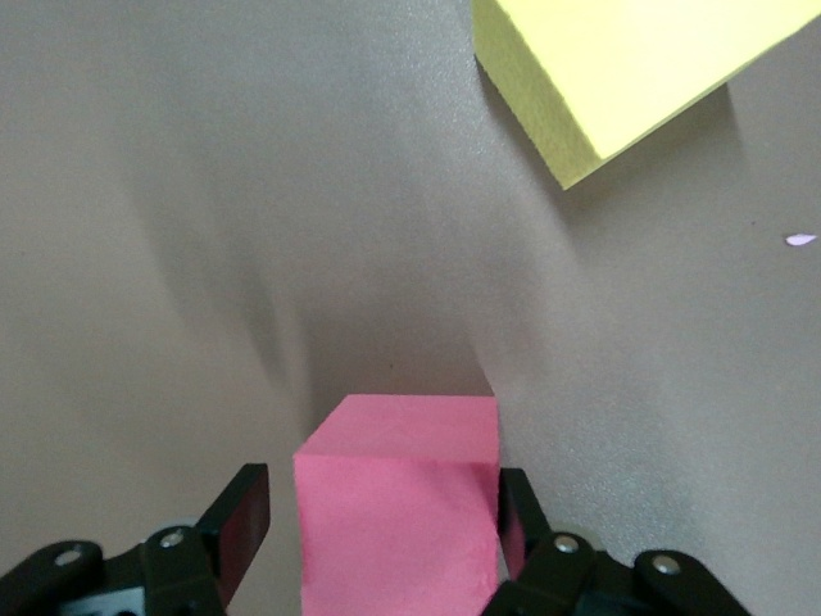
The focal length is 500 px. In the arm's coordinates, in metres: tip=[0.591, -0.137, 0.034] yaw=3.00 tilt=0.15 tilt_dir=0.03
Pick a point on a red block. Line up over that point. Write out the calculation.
Red block: pixel (399, 515)
Spot straight below the gripper: (383, 501)
Offset right in the image ≈ 0.010 m
Offset up in the image ≈ 0.007 m (measured parallel to the ground, though from here the point appears below the landing spot)
Image right, in the arm's axes = (cos(yaw), sin(yaw)) = (cos(3.00), sin(3.00)) = (-0.990, 0.141)
Image up, in the arm's axes = (-sin(yaw), cos(yaw)) = (-0.141, -0.990)
Move = offset right × image right + offset up × image up = 0.010 × (-0.990, 0.141) + 0.007 × (-0.141, -0.990) = (-0.011, -0.006) m
New position = tip + move = (0.591, -0.137) + (-0.011, -0.006) = (0.580, -0.143) m
Length of the move = √((-0.011)² + (-0.006)²) = 0.013 m
Lined up to begin with (within 0.02 m)? 0.013 < 0.02, so yes
